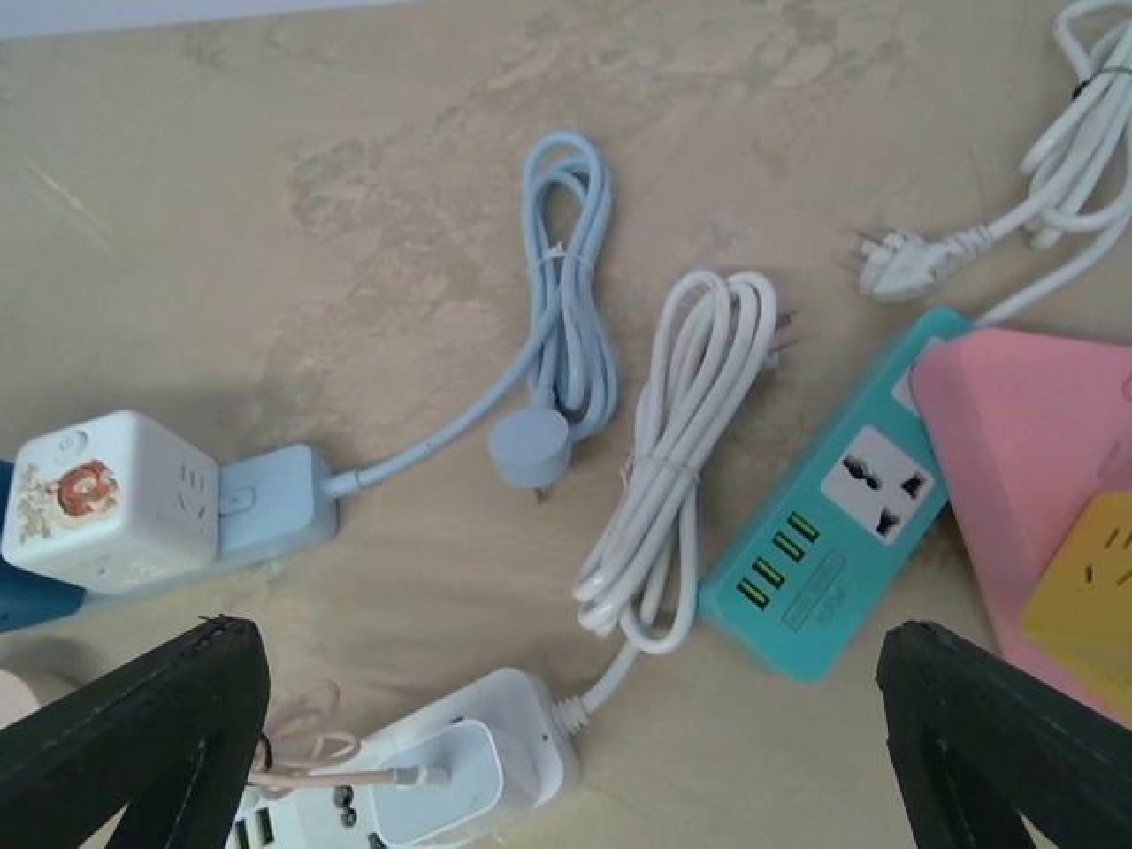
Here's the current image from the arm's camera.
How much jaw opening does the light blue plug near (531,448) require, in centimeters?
Approx. 3.3 cm

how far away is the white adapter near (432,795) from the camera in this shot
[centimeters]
Approx. 20.8 cm

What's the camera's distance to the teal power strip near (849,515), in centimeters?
Approx. 25.7 cm

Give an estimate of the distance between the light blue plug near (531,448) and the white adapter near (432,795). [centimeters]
Approx. 13.7 cm

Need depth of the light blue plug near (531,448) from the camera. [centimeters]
Approx. 29.7 cm

